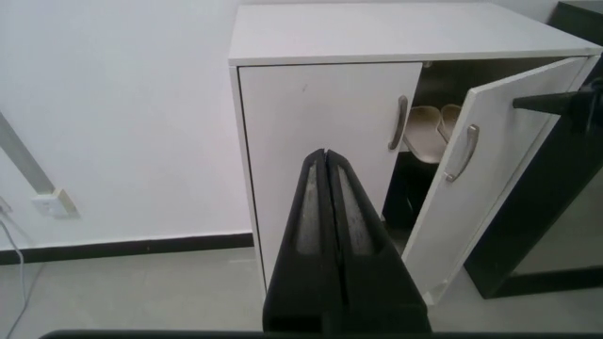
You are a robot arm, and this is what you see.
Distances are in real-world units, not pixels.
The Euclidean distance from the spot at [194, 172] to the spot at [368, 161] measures 579 mm.
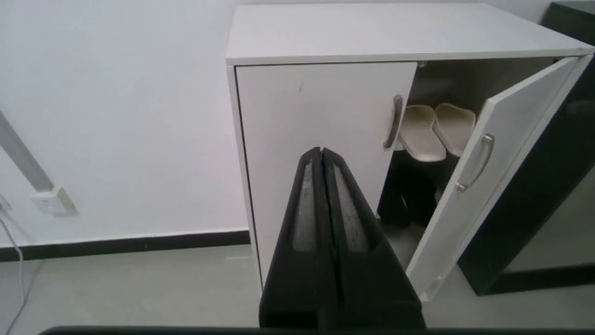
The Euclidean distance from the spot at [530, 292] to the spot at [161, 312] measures 1322 mm.
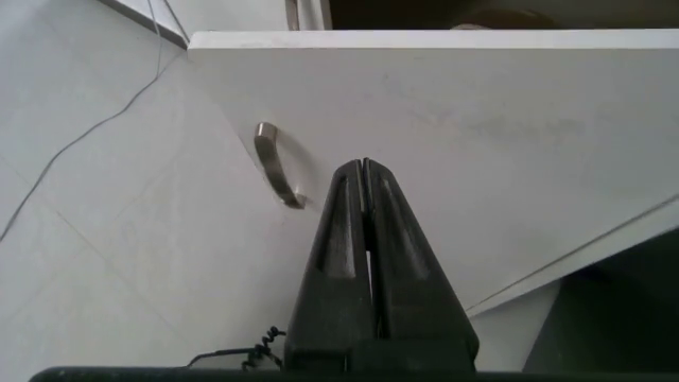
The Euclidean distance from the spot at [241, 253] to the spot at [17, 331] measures 691 mm.
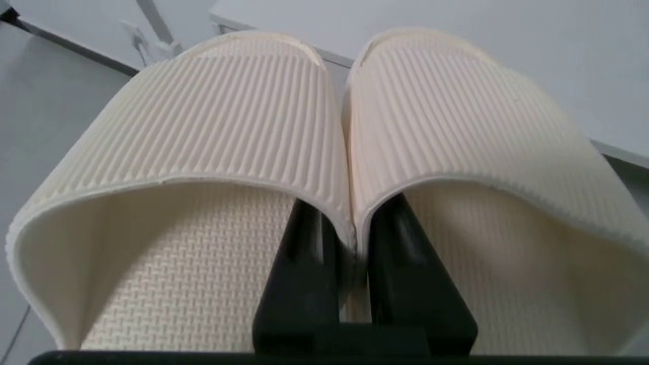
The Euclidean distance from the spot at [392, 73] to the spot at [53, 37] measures 2018 mm.
